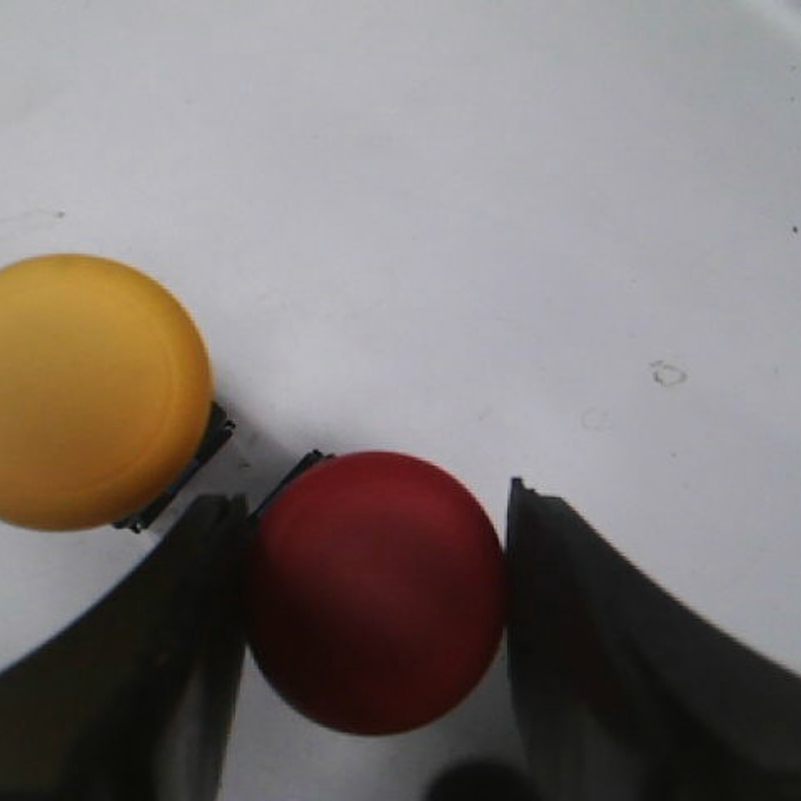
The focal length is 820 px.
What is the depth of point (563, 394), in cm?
20.5
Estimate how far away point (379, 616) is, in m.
0.113
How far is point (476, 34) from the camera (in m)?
0.217
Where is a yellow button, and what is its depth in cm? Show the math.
Pixel: (65, 379)
Edge pixels: (65, 254), (65, 528)
Size in the image = 528 − 254 = 274 px
True size ≈ 3.8 cm
Depth = focal length × true size / size in the image = 820 × 3.8 / 274 = 11.4 cm
